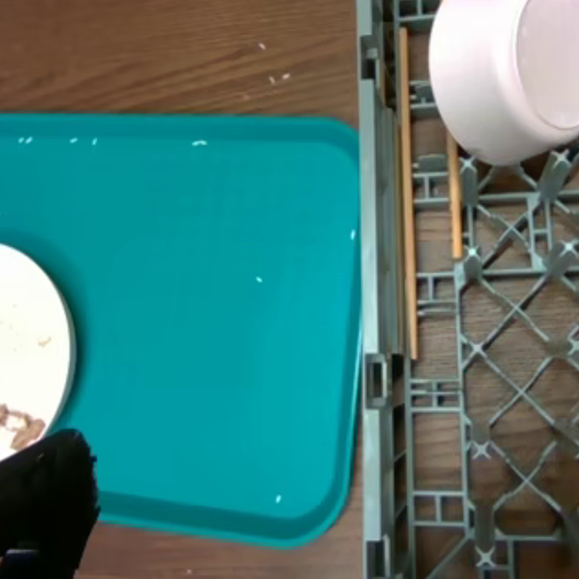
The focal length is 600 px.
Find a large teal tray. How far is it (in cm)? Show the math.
Position in the image: (182, 215)
Opposite edges: (113, 521), (121, 116)
Size in the image = sqrt((121 - 113)^2 + (521 - 116)^2) = 405 px
Actual size: about 30.9 cm
Distance from the camera = focal length * actual size / size in the image = 600 * 30.9 / 405 = 45.8 cm
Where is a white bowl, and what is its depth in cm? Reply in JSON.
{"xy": [15, 325], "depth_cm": 46.5}
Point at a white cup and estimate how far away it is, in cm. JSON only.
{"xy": [515, 44], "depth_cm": 31.3}
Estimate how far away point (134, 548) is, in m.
0.42
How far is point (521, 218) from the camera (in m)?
0.40
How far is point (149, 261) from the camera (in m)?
0.46
